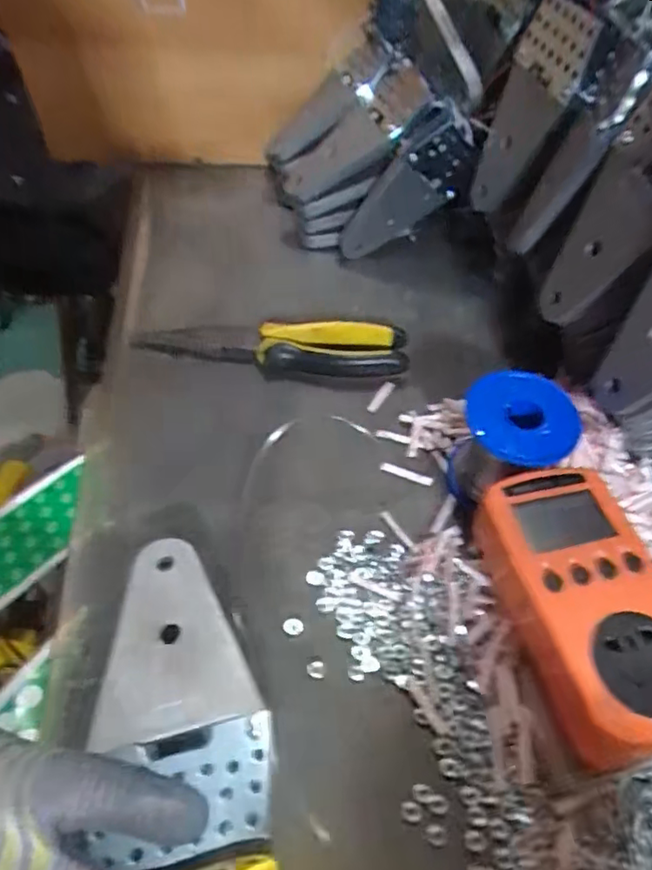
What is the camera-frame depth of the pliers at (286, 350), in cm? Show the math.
Edge pixels: (131, 345), (405, 345)
Physical size across the line of sight ≈ 19.2 cm
Size in the image = 405 - 131 = 274 px
Focal length ≈ 580 px
Distance from the camera = focal length × physical size / size in the image = 580 × 19.2 / 274 = 40.6 cm
